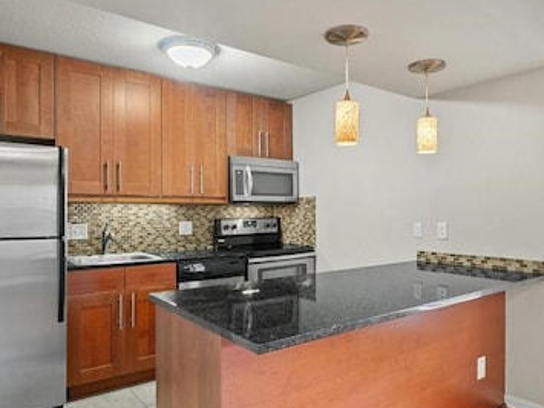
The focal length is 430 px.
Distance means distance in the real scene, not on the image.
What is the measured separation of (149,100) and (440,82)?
2168 mm

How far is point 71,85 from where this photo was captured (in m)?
3.13

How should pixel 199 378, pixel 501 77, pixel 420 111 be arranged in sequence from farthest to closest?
pixel 420 111 > pixel 501 77 > pixel 199 378

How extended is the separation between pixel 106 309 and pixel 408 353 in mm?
2034

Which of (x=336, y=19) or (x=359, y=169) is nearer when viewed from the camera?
(x=336, y=19)

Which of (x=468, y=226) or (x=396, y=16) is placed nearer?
(x=396, y=16)

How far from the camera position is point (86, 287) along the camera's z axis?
292cm

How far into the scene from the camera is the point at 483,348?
2437mm

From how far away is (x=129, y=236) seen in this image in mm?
3643

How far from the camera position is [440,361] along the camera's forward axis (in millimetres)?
2147

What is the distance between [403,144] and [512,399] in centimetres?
182

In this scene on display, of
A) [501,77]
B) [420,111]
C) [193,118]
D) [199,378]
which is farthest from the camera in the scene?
[193,118]

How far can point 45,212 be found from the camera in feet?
8.71

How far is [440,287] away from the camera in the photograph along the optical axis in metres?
2.01

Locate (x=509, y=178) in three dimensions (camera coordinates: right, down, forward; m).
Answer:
(1.45, -0.15, 2.55)

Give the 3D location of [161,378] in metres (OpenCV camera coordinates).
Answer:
(-0.47, 0.75, 1.86)

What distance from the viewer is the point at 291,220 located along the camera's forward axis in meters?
4.30

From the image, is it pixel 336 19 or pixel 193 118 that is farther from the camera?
pixel 193 118

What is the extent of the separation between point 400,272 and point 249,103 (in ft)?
7.30

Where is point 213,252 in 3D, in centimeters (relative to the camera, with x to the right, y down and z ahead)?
(-50, 43, 378)

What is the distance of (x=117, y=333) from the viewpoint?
3023 mm

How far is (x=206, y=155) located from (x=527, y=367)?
2.80m

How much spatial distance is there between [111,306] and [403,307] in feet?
7.06
